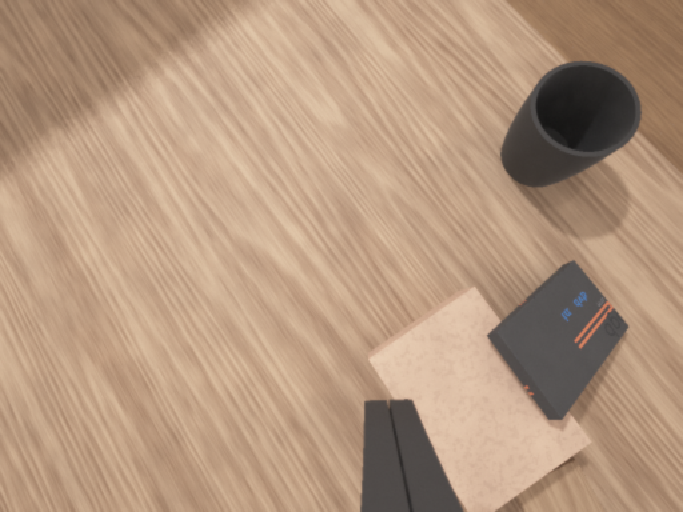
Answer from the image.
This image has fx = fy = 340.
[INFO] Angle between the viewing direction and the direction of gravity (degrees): 11
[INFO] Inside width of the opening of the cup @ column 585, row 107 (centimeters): 6.0
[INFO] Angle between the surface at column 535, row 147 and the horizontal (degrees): 89
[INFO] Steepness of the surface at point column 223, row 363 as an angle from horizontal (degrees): 0
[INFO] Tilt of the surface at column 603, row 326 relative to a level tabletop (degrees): 27
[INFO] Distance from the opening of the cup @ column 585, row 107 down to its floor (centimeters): 6.3
